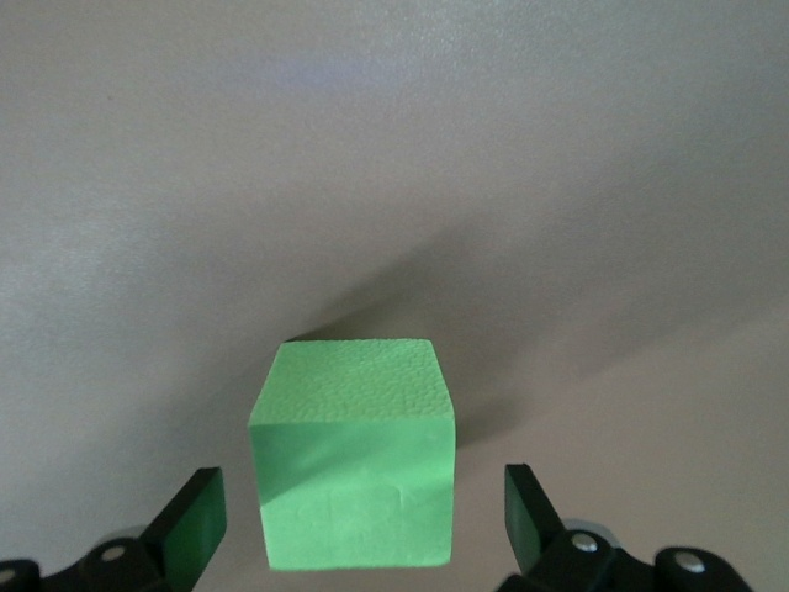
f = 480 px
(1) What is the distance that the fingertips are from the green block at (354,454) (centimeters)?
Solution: 3.3 centimeters
